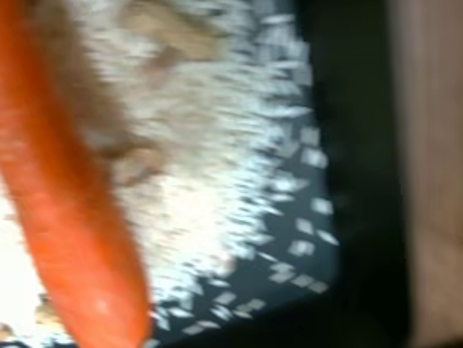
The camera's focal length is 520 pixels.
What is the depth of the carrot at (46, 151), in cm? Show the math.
True size ≈ 2.1 cm
Opposite edges: (0, 172), (79, 138)
Size in the image = √((79 - 0)² + (172 - 138)²) = 86 px
Distance = focal length · true size / size in the image = 520 · 2.1 / 86 = 12.7 cm
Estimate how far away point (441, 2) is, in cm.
14.8
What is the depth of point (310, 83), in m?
0.153
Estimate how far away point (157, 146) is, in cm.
15.3
